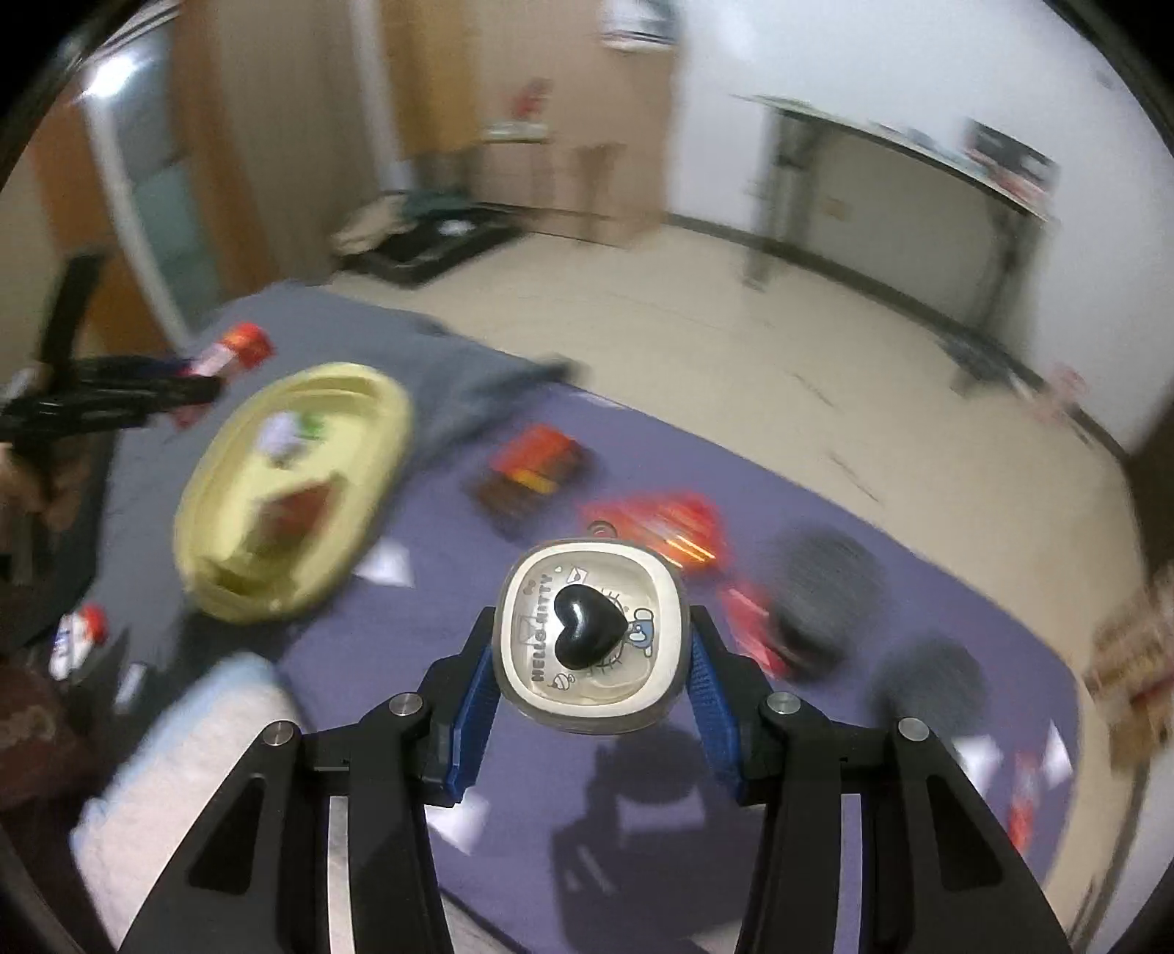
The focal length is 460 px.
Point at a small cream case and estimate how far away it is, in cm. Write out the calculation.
Pixel: (593, 635)
Edges: (495, 627), (690, 644)
Span in pixels = √((690 − 495)² + (644 − 627)²) = 196 px
True span ≈ 4.6 cm
Distance from the camera = focal length × true span / span in pixels = 460 × 4.6 / 196 = 10.8 cm
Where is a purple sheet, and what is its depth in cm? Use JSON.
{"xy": [697, 844], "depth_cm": 19.9}
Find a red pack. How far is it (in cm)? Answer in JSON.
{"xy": [239, 346], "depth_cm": 23.8}
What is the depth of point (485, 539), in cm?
32.9
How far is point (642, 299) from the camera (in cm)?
124.7
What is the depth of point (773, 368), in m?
1.045
